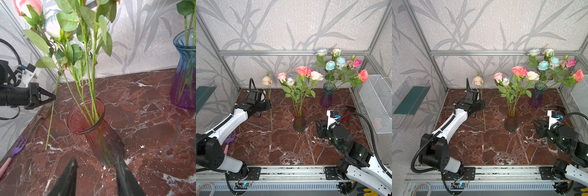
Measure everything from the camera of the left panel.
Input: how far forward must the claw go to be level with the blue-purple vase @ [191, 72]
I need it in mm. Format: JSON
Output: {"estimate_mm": 248}
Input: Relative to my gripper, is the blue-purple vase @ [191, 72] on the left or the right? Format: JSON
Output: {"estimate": "right"}
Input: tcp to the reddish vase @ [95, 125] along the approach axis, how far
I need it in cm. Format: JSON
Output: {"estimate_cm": 11.8}
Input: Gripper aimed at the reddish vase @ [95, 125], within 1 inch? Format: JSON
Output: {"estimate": false}
